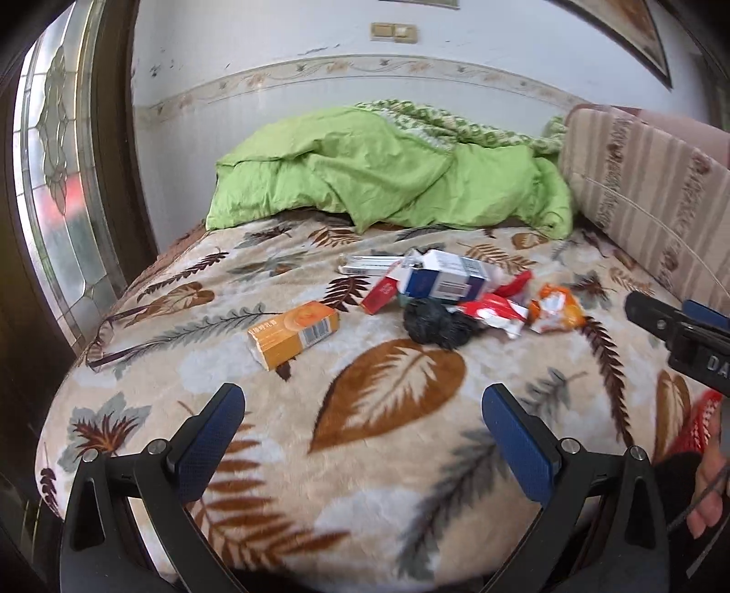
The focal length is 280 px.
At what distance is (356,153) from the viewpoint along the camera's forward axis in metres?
0.612

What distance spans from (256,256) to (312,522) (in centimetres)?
50.5

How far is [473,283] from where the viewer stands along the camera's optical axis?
31.2 centimetres

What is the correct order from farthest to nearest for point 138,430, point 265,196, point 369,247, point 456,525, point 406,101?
point 406,101 → point 265,196 → point 369,247 → point 138,430 → point 456,525

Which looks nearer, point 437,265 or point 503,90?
point 437,265

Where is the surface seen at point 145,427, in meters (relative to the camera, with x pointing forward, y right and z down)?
(0.196, -0.218, 0.122)

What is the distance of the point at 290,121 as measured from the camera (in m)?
0.693

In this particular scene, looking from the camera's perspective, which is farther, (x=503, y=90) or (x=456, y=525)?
(x=503, y=90)

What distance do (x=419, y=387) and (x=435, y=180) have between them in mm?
595

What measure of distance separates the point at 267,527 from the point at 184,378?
190mm

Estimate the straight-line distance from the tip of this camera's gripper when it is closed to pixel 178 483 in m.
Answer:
0.094

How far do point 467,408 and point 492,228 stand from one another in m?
0.612

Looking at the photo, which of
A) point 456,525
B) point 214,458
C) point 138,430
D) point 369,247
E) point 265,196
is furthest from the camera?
point 265,196

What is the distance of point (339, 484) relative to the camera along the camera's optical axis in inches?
6.94

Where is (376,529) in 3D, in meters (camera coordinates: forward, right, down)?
(0.148, 0.009, 0.155)

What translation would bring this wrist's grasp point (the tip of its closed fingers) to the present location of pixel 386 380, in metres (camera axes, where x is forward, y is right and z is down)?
(0.133, 0.021, 0.039)

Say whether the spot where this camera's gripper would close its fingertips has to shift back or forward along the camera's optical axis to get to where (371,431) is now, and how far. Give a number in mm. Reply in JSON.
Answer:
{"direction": "forward", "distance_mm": 84}

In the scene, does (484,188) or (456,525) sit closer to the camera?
(456,525)

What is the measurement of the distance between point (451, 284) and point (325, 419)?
0.196m

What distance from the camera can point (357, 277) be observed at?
0.452m

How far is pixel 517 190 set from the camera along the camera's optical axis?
0.654 meters

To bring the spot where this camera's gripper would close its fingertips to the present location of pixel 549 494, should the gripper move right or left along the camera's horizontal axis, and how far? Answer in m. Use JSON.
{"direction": "right", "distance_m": 0.051}

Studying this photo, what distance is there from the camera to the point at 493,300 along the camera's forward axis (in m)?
0.318

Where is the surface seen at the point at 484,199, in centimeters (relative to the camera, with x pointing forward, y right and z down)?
(66.7, 32.1, -28.1)

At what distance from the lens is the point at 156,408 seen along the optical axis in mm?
216

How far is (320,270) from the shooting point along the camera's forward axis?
18.54 inches

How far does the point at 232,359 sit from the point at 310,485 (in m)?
0.174
